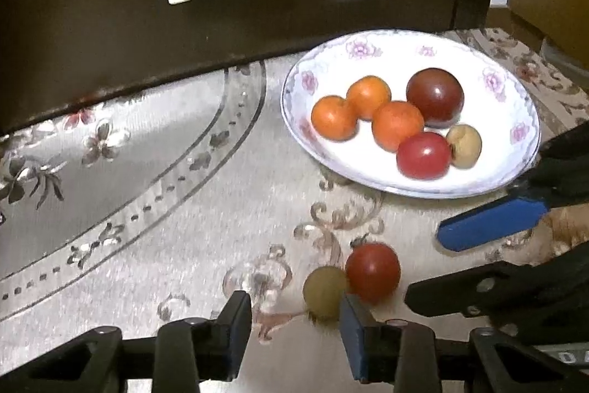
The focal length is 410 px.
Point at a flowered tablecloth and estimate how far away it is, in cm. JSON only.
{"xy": [116, 210], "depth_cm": 25.1}
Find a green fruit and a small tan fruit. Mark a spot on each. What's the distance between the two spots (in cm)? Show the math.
Green fruit: pixel (324, 285), depth ≈ 19.5 cm
Small tan fruit: pixel (464, 145), depth ≈ 23.7 cm
Offset across the image ≈ 11.8 cm
Depth offset = 23.7 − 19.5 = 4.2 cm
Straight-line distance = √(offset across the image² + depth offset²) = √(11.8² + 4.2²) = 12.5 cm
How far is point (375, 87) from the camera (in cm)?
26.8
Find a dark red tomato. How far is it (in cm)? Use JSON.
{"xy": [435, 93], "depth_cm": 25.4}
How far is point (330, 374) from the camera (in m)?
0.18
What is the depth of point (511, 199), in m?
0.16
